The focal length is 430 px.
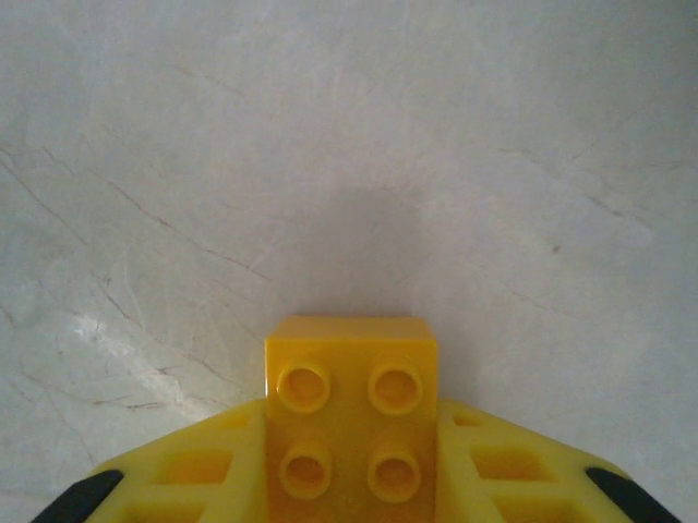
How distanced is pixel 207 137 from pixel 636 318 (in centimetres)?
10.8

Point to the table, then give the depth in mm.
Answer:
(327, 132), 98 mm

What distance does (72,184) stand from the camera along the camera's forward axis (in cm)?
10.0

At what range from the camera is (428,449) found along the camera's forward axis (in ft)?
0.224

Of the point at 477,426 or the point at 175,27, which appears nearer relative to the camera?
the point at 477,426

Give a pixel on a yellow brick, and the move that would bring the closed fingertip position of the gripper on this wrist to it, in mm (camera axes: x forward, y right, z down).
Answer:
[352,418], offset (-15, 0, -7)

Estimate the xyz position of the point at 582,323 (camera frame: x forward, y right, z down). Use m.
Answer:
(0.099, 0.056, 0.014)

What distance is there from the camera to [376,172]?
0.098 m

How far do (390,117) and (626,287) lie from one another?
6.7 centimetres

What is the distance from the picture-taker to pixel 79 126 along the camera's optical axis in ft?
0.326

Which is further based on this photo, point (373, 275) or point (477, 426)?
point (373, 275)

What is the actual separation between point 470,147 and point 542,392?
6.0 centimetres

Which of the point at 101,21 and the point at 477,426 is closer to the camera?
the point at 477,426

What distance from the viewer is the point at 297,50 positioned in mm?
97

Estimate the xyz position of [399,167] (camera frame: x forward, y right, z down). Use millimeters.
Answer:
(98, 13, -22)

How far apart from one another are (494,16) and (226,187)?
72 millimetres

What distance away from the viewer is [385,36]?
0.314ft

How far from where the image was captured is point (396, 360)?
75 mm

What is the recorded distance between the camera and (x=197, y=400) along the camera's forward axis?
0.103 m
